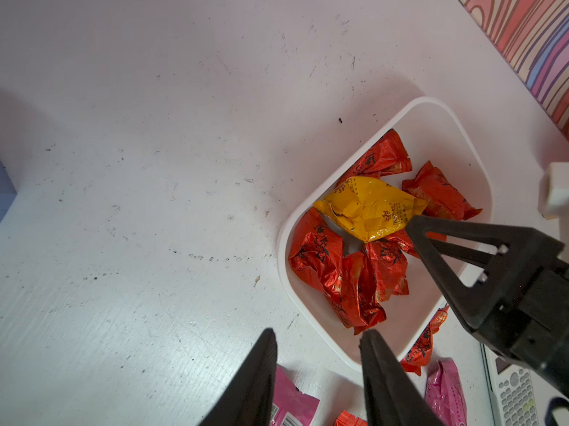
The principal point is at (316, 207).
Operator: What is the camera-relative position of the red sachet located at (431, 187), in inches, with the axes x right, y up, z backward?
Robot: (5.2, 0.8, -11.0)
